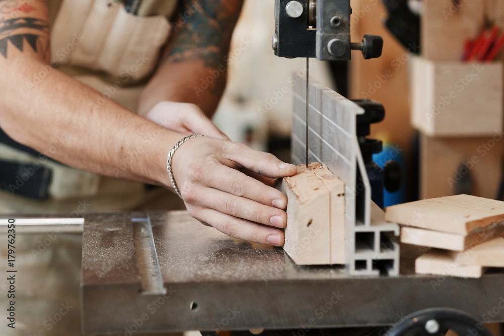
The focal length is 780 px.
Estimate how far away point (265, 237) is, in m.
0.841
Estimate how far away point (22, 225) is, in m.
0.981
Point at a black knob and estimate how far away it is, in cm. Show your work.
Position in the image: (368, 115)
Edges: (361, 136), (374, 100)
Size in pixels = sqrt((374 - 361)**2 + (136 - 100)**2) = 38 px
True size ~ 4.8 cm
Distance from the camera = focal length * true size / size in pixels = 780 * 4.8 / 38 = 98.5 cm
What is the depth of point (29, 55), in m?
1.013
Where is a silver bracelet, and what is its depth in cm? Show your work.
Position in the image: (170, 161)
Edges: (173, 189), (185, 137)
Size in pixels = sqrt((185 - 173)**2 + (189 - 137)**2) = 53 px
True size ~ 6.3 cm
Distance from the camera = focal length * true size / size in pixels = 780 * 6.3 / 53 = 92.7 cm
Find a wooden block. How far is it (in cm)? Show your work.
Position in the image: (314, 215)
Edges: (312, 163), (316, 264)
Size in pixels = sqrt((316 - 312)**2 + (264 - 163)**2) = 101 px
True size ~ 10.1 cm
Distance from the camera = focal length * true size / size in pixels = 780 * 10.1 / 101 = 78.0 cm
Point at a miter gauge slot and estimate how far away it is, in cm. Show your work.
Position in the image: (146, 256)
Edges: (139, 216), (153, 293)
Size in pixels = sqrt((153 - 139)**2 + (293 - 216)**2) = 78 px
True size ~ 8.5 cm
Distance from the camera = focal length * true size / size in pixels = 780 * 8.5 / 78 = 85.0 cm
